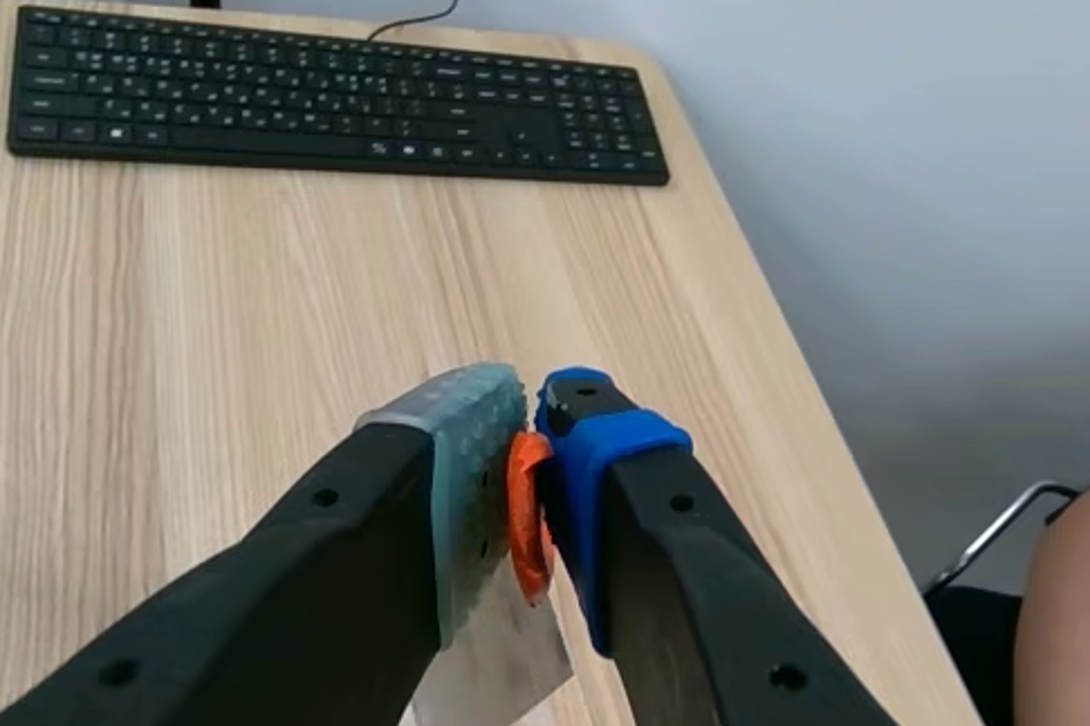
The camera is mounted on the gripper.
Input: Give me the range from the camera to the keyboard. In millimeters, please.
Output: It's about 523 mm away.
Input: What size is the keyboard along its longest edge, in millimeters?
Output: Roughly 409 mm at its longest.
